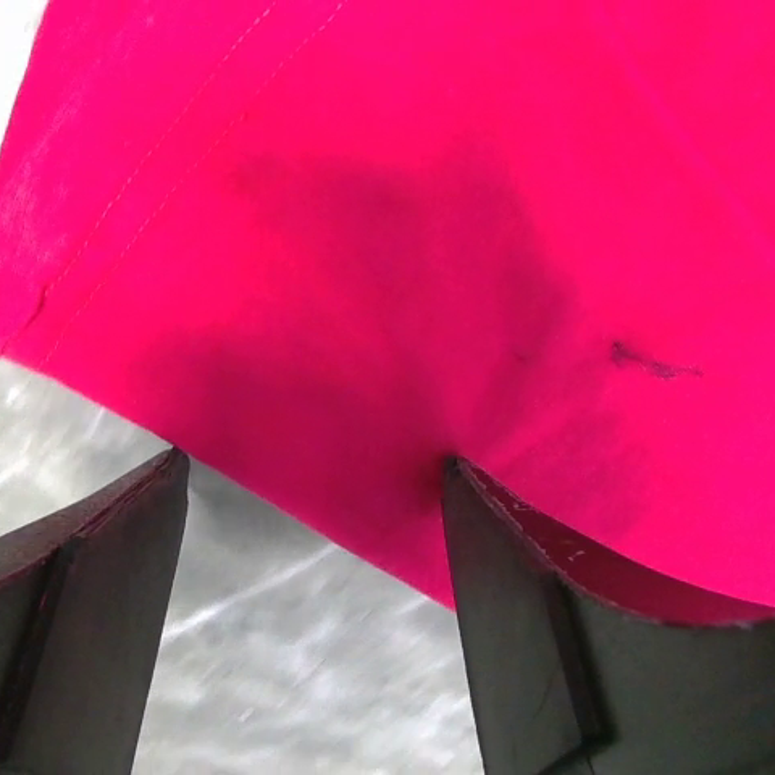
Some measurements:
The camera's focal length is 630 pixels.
Along the gripper's pointing direction, the cloth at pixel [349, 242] lies ahead of the fingertips by 2.1 cm.
The TCP must translate sideways to align with the cloth, by 0.8 cm to the right.
